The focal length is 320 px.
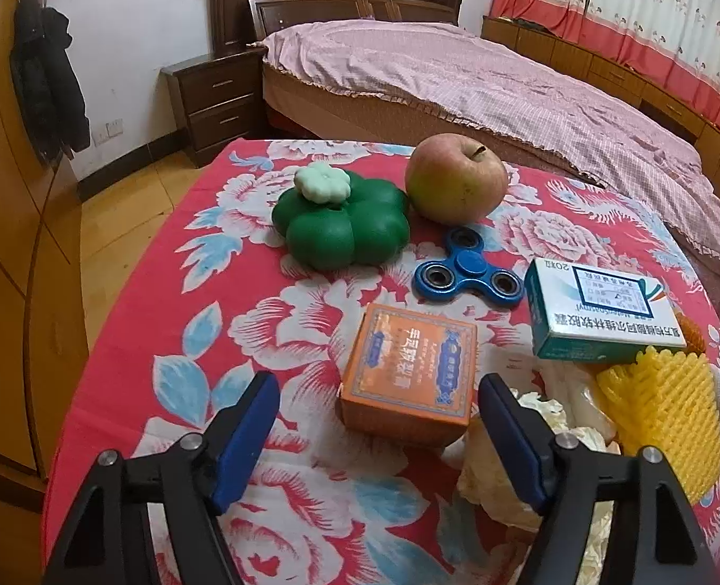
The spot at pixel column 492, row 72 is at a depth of 103.6 cm.
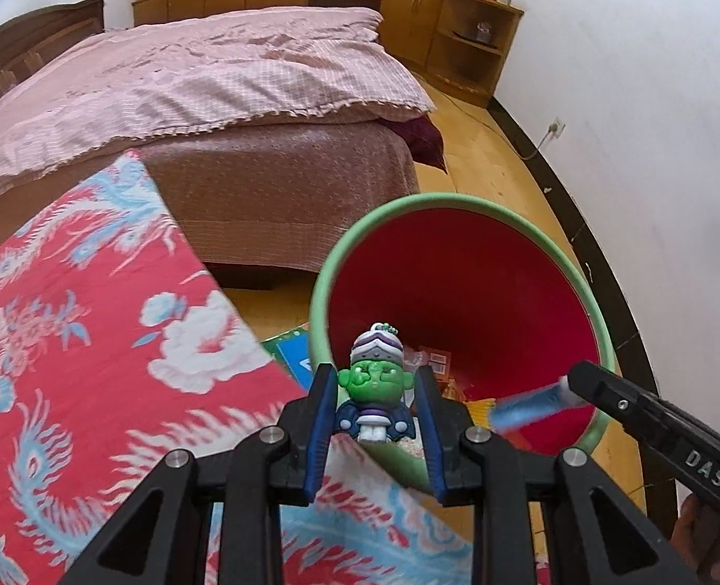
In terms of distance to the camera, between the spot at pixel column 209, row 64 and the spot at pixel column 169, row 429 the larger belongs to the spot at pixel column 209, row 64.
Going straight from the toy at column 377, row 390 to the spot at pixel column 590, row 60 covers 159.9 cm.
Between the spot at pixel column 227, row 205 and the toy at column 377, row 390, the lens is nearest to the toy at column 377, row 390.
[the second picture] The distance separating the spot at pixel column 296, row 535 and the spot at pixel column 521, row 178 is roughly 163.6 cm.
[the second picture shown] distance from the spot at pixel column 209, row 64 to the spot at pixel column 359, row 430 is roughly 84.5 cm
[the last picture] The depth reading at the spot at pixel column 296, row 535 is 11.0 cm.
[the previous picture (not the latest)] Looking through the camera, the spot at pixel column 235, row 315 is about 18.0 cm away.
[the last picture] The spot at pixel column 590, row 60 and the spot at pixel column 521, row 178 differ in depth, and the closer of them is the spot at pixel column 590, row 60.
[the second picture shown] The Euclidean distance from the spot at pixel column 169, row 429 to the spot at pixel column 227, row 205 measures 51.2 cm.
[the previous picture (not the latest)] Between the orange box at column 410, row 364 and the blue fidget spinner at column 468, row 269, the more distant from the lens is the blue fidget spinner.
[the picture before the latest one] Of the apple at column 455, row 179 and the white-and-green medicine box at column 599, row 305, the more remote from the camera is the apple.
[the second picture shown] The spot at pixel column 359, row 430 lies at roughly 10.8 cm from the camera.
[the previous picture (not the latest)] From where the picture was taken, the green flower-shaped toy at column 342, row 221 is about 19.2 cm away.
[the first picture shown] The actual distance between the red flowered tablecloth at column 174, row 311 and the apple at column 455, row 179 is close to 19.7 cm.
